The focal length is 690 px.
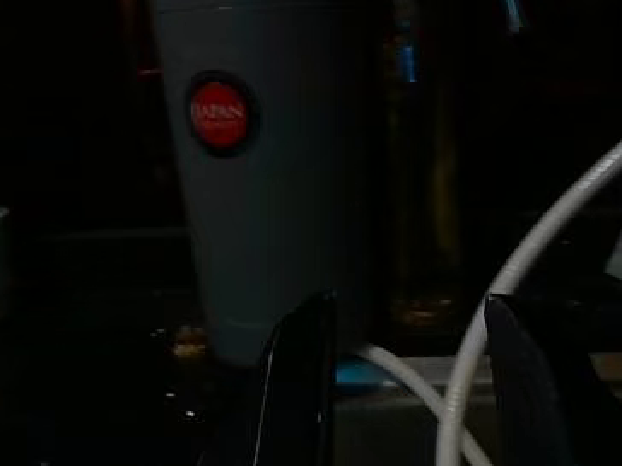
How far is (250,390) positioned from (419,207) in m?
0.398

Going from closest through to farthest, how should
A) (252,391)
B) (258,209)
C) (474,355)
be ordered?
1. (252,391)
2. (474,355)
3. (258,209)

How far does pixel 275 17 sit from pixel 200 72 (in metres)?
0.053

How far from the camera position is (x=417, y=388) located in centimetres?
45.4

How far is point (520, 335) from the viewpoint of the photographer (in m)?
0.092

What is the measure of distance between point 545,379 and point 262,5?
1.089ft

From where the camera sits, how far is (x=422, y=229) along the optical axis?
475mm

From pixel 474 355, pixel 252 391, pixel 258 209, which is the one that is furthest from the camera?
pixel 258 209

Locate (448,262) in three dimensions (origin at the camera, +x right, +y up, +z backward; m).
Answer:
(0.098, -0.020, -0.487)

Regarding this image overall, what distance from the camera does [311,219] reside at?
1.369 feet

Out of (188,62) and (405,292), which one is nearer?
(188,62)

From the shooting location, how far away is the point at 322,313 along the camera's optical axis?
0.098m

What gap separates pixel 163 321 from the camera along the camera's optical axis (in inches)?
21.38

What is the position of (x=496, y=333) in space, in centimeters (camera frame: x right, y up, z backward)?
(2.8, -1.5, -10.3)

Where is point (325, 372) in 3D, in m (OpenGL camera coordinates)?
(0.002, -0.017, -0.085)

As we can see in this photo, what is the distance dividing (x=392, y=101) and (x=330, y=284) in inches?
4.94

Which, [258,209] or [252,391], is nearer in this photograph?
[252,391]

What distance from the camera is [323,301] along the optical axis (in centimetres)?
10.2

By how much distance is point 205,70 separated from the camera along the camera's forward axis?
0.392 metres

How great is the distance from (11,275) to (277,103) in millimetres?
313

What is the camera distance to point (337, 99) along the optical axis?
404 millimetres

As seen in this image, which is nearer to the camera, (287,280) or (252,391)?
(252,391)

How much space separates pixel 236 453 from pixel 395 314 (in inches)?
16.86
